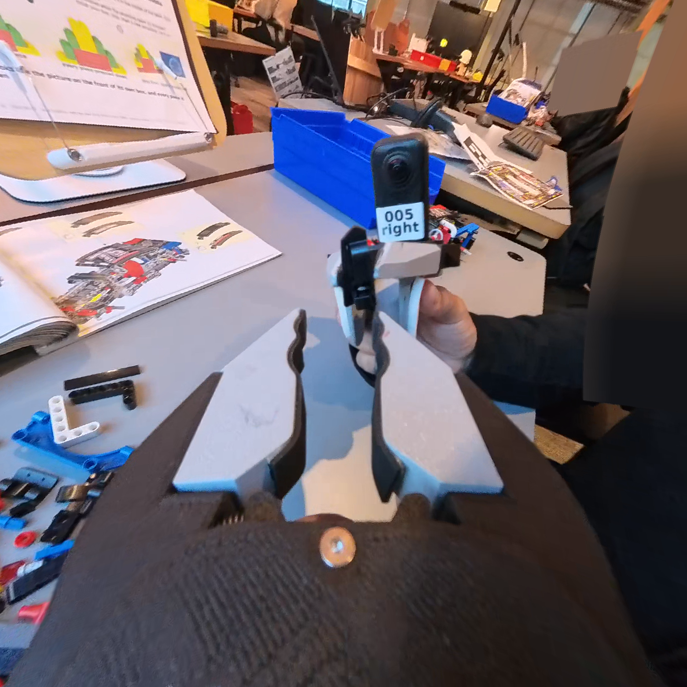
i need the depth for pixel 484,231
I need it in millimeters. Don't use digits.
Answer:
six hundred sixty-three millimetres
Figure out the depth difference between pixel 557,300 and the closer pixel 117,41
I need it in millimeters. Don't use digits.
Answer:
seven hundred thirteen millimetres
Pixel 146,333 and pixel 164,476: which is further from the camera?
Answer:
pixel 146,333
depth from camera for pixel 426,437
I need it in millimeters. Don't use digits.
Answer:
seventy-four millimetres
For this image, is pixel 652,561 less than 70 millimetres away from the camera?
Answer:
no
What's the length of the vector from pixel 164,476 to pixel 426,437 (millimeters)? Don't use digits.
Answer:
sixty-one millimetres
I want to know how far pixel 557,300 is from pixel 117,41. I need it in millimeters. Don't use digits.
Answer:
one thousand two hundred sixty-two millimetres
